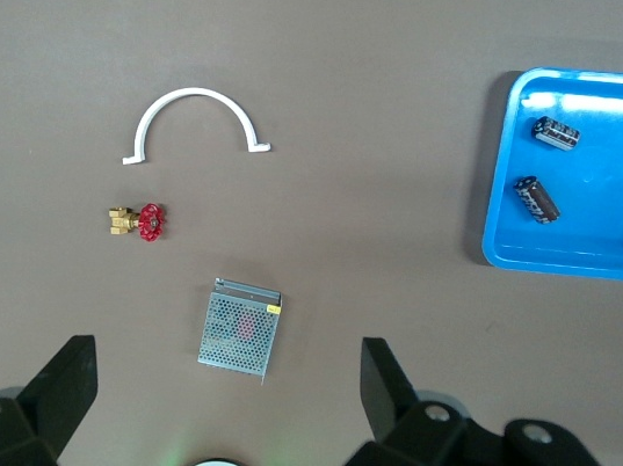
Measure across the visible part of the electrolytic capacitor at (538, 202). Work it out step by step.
Actual size ~ 6.7 cm
Edges: (523, 179), (551, 221)
Size in pixels = sqrt((551 - 523)**2 + (221 - 179)**2) = 50 px
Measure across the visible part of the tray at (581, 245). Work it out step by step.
Actual size ~ 26.3 cm
Edges: (552, 272), (569, 70)
Size in pixels = sqrt((569 - 552)**2 + (272 - 70)**2) = 203 px
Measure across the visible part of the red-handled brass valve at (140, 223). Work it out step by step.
Actual size ~ 7.2 cm
Edges: (111, 223), (164, 223)
Size in pixels = 164 - 111 = 53 px
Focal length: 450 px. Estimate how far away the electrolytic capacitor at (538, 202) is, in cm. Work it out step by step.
Depth = focal length * actual size / size in pixels = 450 * 6.7 / 50 = 60.3 cm
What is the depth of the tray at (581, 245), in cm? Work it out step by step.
Depth = focal length * actual size / size in pixels = 450 * 26.3 / 203 = 58.3 cm
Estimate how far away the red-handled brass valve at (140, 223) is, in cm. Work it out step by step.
Depth = focal length * actual size / size in pixels = 450 * 7.2 / 53 = 61.1 cm
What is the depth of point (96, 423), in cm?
70.8
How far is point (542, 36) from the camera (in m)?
0.574
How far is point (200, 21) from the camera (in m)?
0.593
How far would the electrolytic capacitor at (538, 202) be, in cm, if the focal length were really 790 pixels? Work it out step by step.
Depth = focal length * actual size / size in pixels = 790 * 6.7 / 50 = 105.9 cm
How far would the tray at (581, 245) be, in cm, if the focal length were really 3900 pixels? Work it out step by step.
Depth = focal length * actual size / size in pixels = 3900 * 26.3 / 203 = 505.3 cm
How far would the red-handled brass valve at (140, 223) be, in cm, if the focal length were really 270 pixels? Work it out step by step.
Depth = focal length * actual size / size in pixels = 270 * 7.2 / 53 = 36.7 cm
